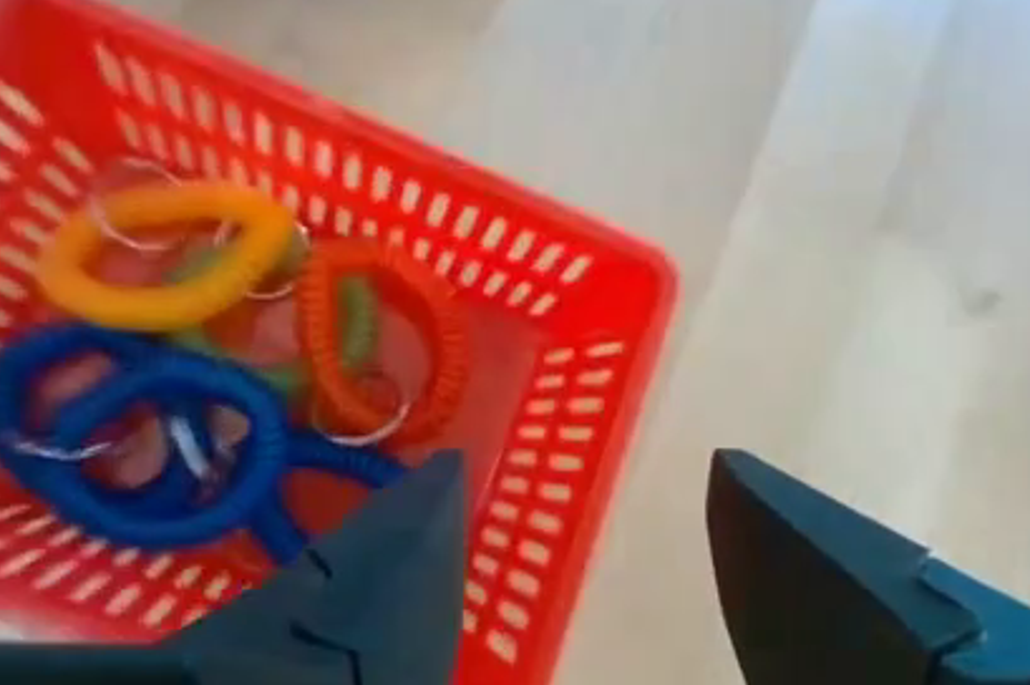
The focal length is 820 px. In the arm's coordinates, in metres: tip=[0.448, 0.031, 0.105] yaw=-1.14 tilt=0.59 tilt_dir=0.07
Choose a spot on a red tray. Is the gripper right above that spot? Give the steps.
Red tray: at (555, 298)
Where the gripper would land: (453, 500)
Offset right in the image ≈ 0.022 m
Offset up in the image ≈ 0.050 m
Image right, in the arm's axes = (cos(yaw), sin(yaw)) = (cos(-1.14), sin(-1.14)) = (0.418, -0.909)
Image up, in the arm's axes = (-sin(yaw), cos(yaw)) = (0.909, 0.418)
Move = offset right × image right + offset up × image up = 0.022 × (0.418, -0.909) + 0.050 × (0.909, 0.418) = (0.055, 0.001) m
Target = tip + move = (0.448, 0.031) + (0.055, 0.001) = (0.503, 0.032) m
Length of the move = √(0.055² + 0.001²) = 0.055 m
Lined up (within 0.02 m)? 0.055 ≥ 0.02, so no
